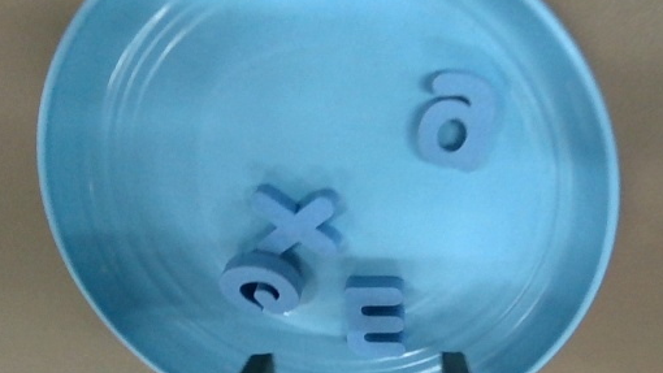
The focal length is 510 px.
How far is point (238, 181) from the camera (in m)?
0.19
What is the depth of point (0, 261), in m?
0.22
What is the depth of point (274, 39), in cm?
16.9
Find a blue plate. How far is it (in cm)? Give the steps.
Location: (128, 47)
Edge pixels: (52, 64), (605, 269)
Size in the image = √((605 - 52)² + (269 - 64)²) = 590 px
Actual size ≈ 19.0 cm
Depth = focal length · actual size / size in the image = 510 · 19.0 / 590 = 16.4 cm
